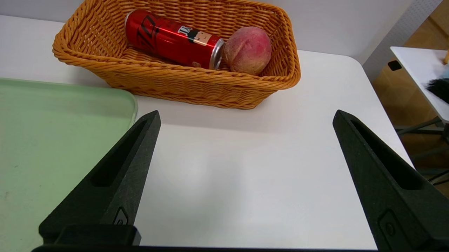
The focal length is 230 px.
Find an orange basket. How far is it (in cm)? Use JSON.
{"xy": [91, 46], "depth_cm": 31.1}
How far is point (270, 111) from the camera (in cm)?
36.9
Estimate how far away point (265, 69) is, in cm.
37.0
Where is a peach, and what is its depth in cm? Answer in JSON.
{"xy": [247, 51], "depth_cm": 32.3}
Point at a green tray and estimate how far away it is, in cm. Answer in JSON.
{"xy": [66, 121], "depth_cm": 30.4}
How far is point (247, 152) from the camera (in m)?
0.32
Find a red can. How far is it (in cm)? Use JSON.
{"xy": [167, 39], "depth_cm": 34.3}
